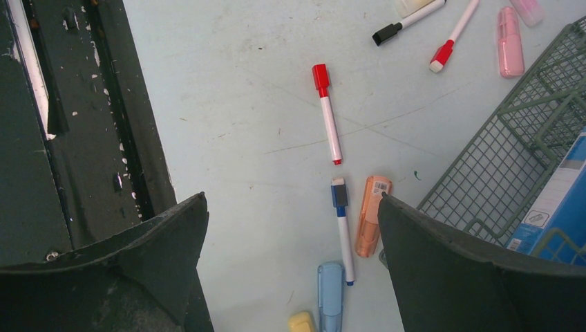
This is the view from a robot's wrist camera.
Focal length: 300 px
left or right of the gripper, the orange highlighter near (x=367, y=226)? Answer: right
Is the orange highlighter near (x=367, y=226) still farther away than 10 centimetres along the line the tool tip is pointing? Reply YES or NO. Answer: NO
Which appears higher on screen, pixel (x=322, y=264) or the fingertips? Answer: the fingertips
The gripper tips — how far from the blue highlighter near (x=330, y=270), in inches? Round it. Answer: approximately 7 inches
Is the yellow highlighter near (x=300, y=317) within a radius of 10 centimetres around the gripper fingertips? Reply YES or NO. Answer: NO
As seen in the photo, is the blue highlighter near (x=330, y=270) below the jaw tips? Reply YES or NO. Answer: YES
